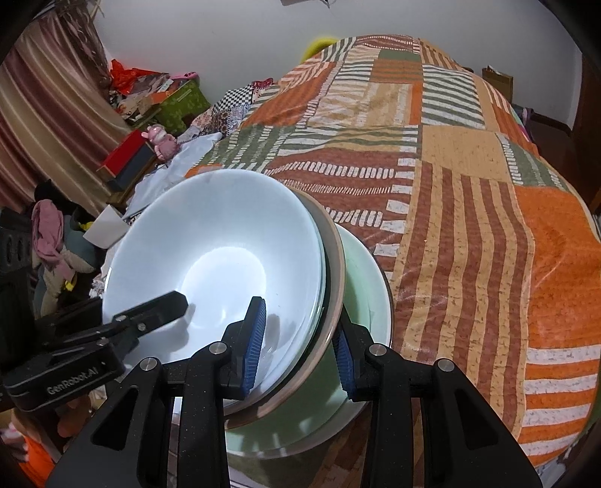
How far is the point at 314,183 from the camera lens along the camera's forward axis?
24.5 cm

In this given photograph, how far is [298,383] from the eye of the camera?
3.10 inches

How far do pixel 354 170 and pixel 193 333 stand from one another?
8.72 inches

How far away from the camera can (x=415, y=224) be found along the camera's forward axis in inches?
6.61

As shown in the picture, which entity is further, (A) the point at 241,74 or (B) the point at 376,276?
(A) the point at 241,74

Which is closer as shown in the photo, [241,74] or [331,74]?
[331,74]

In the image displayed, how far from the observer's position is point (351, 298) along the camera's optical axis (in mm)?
137

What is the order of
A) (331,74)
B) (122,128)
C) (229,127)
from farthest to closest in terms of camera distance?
(122,128), (229,127), (331,74)

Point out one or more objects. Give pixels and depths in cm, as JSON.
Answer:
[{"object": "pale green plate", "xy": [366, 278], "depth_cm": 13.9}, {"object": "brown-rimmed bowl", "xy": [336, 259], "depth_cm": 10.2}]

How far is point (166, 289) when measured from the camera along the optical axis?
0.505 feet

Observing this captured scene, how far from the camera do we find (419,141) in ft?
0.753

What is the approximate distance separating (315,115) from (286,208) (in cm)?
32.9

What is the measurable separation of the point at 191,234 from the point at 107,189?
1653 millimetres

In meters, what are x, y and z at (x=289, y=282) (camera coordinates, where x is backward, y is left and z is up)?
(-0.127, 0.002, -0.018)

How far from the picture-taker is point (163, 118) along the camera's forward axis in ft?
3.892

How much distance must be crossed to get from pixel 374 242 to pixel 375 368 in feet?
0.386

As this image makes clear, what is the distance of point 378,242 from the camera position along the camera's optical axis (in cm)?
17.0

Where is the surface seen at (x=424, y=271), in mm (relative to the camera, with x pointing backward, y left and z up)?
(-144, -92, -15)
